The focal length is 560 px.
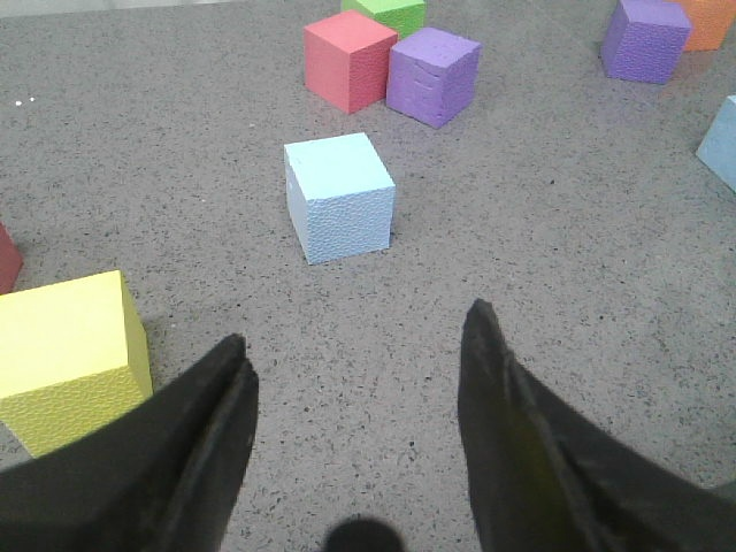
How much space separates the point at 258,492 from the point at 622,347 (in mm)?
233

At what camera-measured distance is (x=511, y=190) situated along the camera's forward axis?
456 mm

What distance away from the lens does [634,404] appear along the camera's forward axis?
328 mm

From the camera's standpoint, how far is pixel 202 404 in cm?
9.0

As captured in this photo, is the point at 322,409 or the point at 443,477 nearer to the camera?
the point at 443,477

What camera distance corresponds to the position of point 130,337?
28.6 cm

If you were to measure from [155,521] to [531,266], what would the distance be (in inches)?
14.04

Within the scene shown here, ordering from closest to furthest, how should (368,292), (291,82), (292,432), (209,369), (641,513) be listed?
(641,513), (209,369), (292,432), (368,292), (291,82)

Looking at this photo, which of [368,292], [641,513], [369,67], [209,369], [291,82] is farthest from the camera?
[291,82]

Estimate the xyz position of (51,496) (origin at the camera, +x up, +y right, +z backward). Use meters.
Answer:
(-0.027, -0.035, -0.062)

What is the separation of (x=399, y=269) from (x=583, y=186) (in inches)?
7.14

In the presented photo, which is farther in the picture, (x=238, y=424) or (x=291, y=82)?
(x=291, y=82)

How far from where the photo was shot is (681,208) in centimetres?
44.9

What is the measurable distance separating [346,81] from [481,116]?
0.131 meters

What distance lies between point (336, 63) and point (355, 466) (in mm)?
342

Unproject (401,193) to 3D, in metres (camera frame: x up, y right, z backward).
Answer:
(0.045, 0.026, -0.448)

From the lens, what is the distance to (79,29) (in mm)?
609

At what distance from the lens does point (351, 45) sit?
486 millimetres

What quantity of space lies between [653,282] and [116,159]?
41.8 centimetres

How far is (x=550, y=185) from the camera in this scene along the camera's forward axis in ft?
1.514

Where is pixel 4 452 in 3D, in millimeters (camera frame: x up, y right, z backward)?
(-104, -187, -291)

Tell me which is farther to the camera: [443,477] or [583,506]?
[443,477]

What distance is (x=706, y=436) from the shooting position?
1.037 ft
